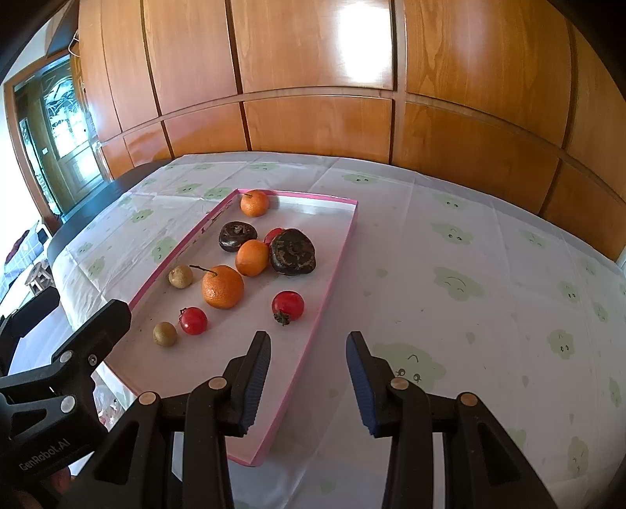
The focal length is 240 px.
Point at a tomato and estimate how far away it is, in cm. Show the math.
Position in the image: (288, 304)
Endpoints: (273, 314), (302, 298)
Apparent size = √((302 - 273)² + (314 - 298)²) = 33 px
True size ≈ 2.7 cm
Distance = focal length · true size / apparent size = 240 · 2.7 / 33 = 19.6 cm
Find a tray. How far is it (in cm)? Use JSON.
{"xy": [144, 366], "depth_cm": 18.3}
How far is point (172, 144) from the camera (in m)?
0.671
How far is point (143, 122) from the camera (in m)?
0.632
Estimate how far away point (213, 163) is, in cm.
53.6
